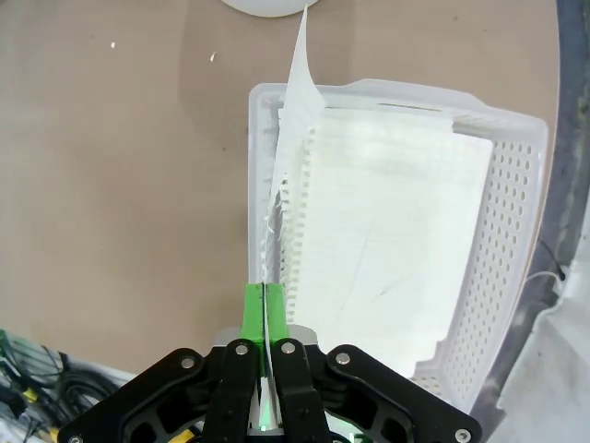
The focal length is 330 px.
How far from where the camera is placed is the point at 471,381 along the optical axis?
0.880 feet

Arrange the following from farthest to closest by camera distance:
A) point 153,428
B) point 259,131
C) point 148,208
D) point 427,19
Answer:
point 148,208, point 427,19, point 259,131, point 153,428

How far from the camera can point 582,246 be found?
41.07 inches

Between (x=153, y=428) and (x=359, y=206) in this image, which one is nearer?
(x=153, y=428)

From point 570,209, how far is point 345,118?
143.1 centimetres

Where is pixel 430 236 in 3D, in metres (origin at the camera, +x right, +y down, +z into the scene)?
(0.123, 0.006, 0.288)

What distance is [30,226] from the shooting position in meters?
0.312

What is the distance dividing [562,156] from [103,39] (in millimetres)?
1527

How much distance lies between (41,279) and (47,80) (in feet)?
0.782

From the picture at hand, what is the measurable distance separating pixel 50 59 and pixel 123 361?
0.364 m

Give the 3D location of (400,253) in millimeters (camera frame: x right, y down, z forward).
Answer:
(96, 21, 294)

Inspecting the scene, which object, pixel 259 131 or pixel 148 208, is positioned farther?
pixel 148 208

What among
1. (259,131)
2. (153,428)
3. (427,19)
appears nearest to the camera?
(153,428)

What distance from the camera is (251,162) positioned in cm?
20.7

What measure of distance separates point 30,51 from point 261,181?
32.0cm

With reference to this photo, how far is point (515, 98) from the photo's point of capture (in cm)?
24.9

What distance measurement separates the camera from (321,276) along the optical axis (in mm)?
304

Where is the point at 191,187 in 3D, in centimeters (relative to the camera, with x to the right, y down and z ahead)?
(-9.3, -3.8, 29.1)

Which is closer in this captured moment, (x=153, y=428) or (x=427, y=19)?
(x=153, y=428)

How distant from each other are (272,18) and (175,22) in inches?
3.43

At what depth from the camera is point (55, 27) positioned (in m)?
0.242

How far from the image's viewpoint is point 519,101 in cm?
24.9

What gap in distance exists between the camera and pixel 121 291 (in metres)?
0.328
